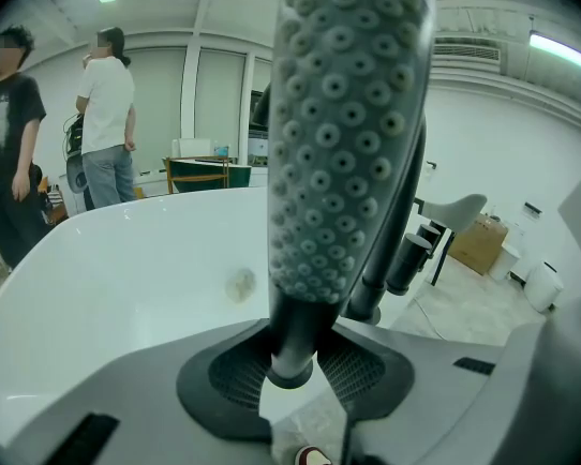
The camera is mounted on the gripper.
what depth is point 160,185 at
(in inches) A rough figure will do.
84 in

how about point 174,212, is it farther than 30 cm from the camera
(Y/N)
Y

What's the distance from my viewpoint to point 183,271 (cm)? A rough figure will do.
60 cm

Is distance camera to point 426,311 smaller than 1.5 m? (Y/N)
Y

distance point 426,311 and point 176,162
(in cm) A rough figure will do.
271 cm

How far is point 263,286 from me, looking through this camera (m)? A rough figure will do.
0.75 m

